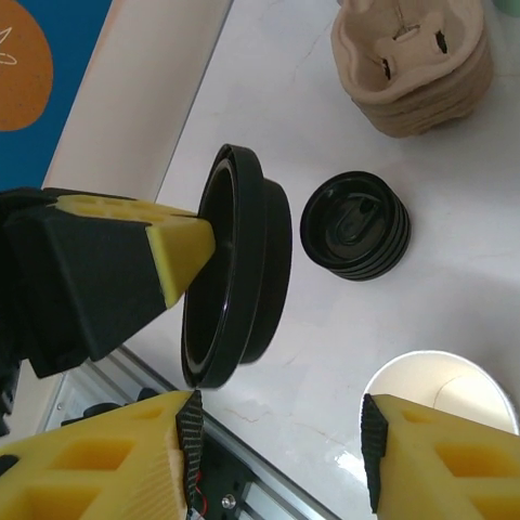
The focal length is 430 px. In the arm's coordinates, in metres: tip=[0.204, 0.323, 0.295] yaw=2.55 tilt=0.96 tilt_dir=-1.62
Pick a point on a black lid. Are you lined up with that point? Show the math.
Black lid: at (354, 224)
Going straight down, the gripper lands at: (506, 402)
Gap right in the picture ≈ -0.095 m
Gap up in the picture ≈ 0.149 m
Picture right, in the arm's axes = (cos(yaw), sin(yaw)) = (cos(2.55), sin(2.55)) = (-0.830, 0.558)
Picture up, in the arm's axes = (-sin(yaw), cos(yaw)) = (-0.558, -0.830)
Move = gap right × picture right + gap up × picture up = -0.095 × (-0.830, 0.558) + 0.149 × (-0.558, -0.830) = (-0.004, -0.177) m
Goal = tip + move = (0.204, 0.323) + (-0.004, -0.177) = (0.200, 0.146) m
Length of the move = √((-0.004)² + (-0.177)²) = 0.177 m
Lined up (within 0.02 m)? 0.177 ≥ 0.02, so no
